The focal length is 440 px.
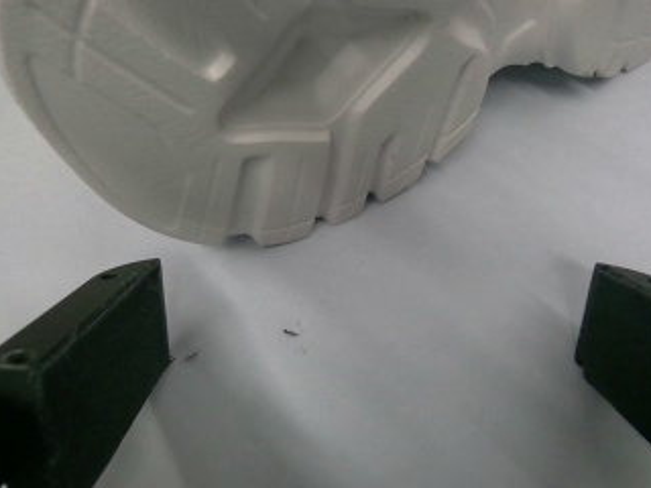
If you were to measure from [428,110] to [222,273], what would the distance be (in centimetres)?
6.3

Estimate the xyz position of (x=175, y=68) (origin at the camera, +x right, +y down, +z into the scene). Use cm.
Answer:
(-2.3, -2.7, 6.7)

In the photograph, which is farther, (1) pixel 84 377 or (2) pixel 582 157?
(2) pixel 582 157

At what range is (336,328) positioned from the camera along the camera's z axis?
104 millimetres

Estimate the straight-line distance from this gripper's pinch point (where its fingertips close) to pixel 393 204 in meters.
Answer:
0.02

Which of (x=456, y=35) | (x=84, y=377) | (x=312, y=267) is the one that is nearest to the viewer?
(x=84, y=377)

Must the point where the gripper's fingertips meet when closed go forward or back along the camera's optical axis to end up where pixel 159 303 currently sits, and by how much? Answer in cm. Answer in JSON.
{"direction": "back", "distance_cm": 3.2}

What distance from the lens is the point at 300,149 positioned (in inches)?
3.55

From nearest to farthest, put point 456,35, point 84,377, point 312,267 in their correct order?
point 84,377 → point 456,35 → point 312,267

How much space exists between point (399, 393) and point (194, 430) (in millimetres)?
45

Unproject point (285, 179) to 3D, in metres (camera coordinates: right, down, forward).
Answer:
(-0.008, -0.014, 0.095)

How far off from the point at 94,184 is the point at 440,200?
0.269 feet

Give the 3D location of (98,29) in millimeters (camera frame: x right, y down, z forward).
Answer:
(-30, -28, 58)

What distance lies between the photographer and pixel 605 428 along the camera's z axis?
9.0cm

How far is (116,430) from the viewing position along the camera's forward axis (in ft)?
0.23

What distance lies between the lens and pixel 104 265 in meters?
0.11

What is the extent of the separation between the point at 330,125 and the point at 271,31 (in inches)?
0.97

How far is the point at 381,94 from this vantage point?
0.09 metres

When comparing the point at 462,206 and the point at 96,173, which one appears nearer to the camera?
the point at 96,173

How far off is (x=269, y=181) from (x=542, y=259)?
7.0 centimetres

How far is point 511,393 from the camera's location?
0.10 meters

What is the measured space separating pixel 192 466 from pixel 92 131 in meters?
0.07

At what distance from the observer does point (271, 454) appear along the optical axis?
0.303 feet

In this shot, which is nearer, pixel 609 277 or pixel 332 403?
pixel 609 277

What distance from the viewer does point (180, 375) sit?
0.10 meters

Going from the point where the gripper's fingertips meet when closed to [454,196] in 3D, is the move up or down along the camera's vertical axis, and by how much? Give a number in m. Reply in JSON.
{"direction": "up", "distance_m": 0.019}

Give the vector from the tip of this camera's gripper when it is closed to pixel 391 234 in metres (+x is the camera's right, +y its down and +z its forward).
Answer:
(0.008, -0.009, 0.002)
